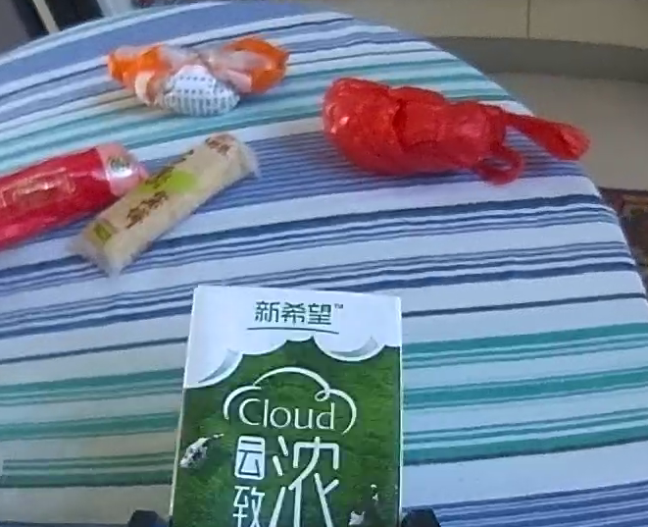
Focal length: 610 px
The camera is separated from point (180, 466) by 4.4in.
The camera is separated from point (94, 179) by 11.0in.
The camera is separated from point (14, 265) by 11.2in.
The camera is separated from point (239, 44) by 13.1in.
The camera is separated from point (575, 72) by 41.4in.
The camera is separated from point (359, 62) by 14.2in.
